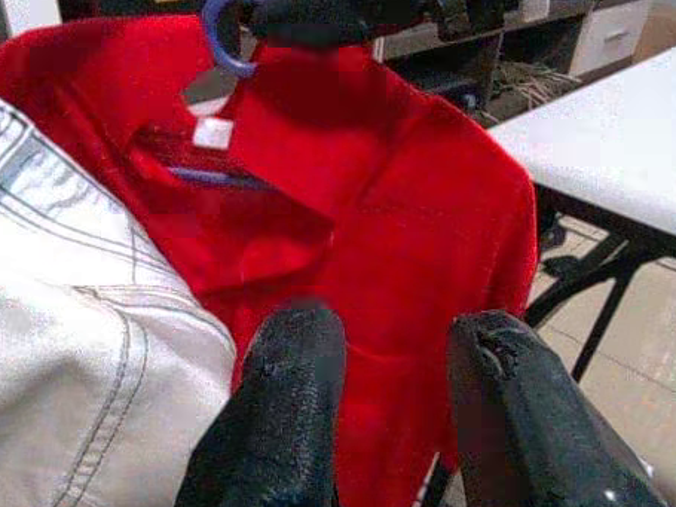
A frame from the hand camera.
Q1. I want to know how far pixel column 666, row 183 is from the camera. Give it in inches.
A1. 18.2 in.

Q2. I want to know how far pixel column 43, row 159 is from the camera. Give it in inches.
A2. 9.3 in.

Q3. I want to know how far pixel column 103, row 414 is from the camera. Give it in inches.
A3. 6.6 in.

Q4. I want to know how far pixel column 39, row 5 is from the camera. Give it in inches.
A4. 28.4 in.

